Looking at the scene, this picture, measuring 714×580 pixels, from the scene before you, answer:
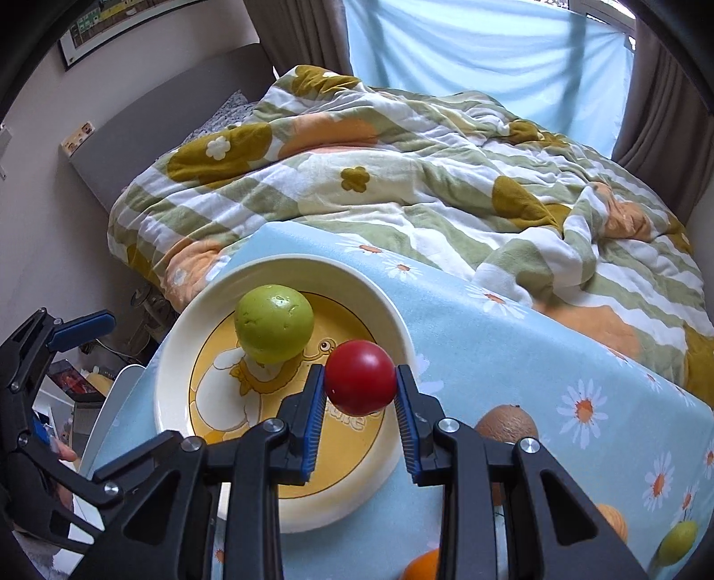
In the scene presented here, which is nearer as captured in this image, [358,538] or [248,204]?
[358,538]

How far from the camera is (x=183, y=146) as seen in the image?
1.988 feet

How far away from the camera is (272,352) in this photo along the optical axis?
167mm

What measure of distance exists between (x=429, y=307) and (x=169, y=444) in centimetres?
19.6

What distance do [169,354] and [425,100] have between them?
42.80 inches

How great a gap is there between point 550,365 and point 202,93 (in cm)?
142.6

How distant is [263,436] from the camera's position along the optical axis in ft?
0.24

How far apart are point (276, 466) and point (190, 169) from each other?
2.777ft

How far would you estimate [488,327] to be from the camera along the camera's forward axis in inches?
7.67

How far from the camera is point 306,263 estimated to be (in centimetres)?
20.7

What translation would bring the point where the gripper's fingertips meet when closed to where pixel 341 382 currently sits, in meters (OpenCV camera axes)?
(-0.008, -0.005, -0.023)

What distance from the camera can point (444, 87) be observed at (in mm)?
932

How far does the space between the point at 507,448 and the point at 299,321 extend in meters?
0.14

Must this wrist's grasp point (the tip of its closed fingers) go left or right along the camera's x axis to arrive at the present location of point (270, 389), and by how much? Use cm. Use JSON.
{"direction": "left", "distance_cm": 6.5}

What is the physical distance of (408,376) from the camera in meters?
0.11

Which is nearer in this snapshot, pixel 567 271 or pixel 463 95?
pixel 567 271

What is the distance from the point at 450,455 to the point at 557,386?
15.4cm

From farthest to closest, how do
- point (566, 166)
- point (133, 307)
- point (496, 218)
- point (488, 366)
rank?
1. point (133, 307)
2. point (566, 166)
3. point (496, 218)
4. point (488, 366)

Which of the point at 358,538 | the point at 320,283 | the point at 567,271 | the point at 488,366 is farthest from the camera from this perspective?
the point at 567,271

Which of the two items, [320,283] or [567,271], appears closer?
[320,283]

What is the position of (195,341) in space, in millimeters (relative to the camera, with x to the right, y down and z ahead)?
(-141, 31, 207)

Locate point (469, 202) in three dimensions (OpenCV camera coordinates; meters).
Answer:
(0.232, -0.212, 0.506)

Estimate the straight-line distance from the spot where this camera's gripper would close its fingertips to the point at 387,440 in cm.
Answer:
4.6

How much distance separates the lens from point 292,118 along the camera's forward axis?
23.96 inches

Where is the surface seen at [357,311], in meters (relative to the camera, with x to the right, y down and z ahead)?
(0.000, 0.005, 0.201)

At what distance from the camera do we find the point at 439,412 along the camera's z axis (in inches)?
3.45

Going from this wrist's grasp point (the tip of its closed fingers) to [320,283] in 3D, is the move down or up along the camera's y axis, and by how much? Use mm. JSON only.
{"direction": "up", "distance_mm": 53}
